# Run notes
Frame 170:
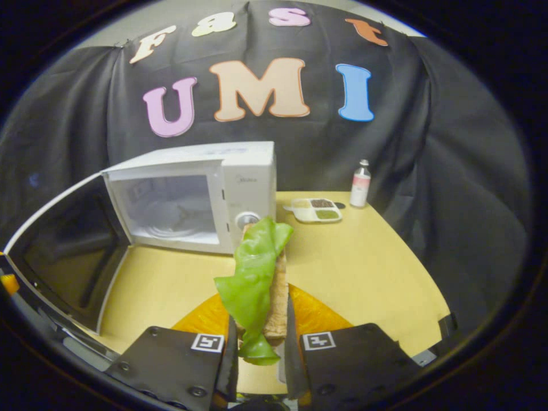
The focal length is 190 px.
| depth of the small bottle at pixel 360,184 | 59.1 centimeters. |
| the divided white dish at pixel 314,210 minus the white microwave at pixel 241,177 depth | 31.9 centimeters. |
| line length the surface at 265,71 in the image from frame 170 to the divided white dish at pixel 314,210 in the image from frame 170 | 62.2 centimeters. |
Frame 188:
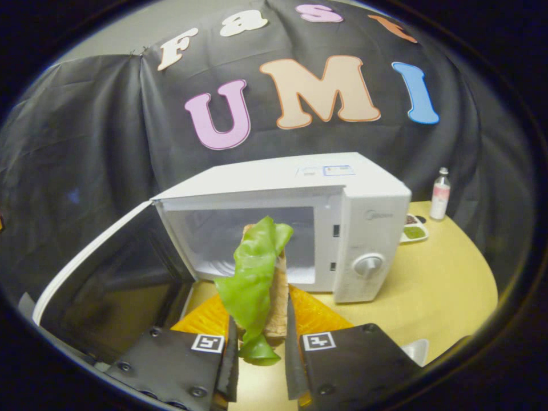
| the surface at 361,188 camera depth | 19.2 centimeters. |
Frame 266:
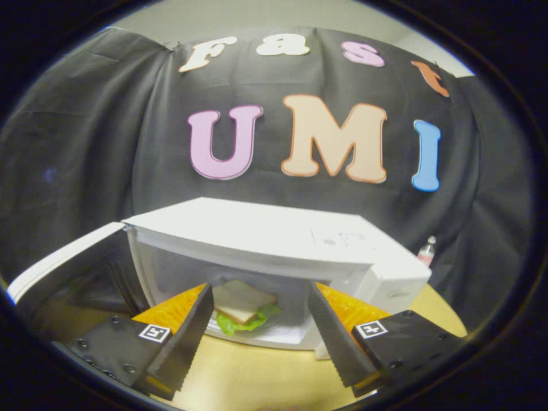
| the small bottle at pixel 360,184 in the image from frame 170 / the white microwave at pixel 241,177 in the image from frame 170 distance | 47.1 centimeters. |
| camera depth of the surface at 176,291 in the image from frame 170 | 29.8 centimeters. |
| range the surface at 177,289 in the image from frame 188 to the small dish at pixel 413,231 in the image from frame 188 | 63.2 centimeters. |
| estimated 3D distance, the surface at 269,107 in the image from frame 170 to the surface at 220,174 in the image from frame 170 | 46.0 centimeters. |
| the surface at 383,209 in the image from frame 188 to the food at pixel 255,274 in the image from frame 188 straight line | 16.9 centimeters. |
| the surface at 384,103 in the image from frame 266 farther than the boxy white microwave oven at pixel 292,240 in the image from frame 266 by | 25.2 centimeters. |
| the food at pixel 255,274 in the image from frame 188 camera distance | 10.2 centimeters. |
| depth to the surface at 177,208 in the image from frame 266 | 32.5 centimeters. |
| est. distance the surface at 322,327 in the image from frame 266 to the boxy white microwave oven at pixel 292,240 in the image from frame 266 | 14.0 centimeters. |
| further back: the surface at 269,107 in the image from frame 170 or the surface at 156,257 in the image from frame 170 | The surface at 269,107 in the image from frame 170. |
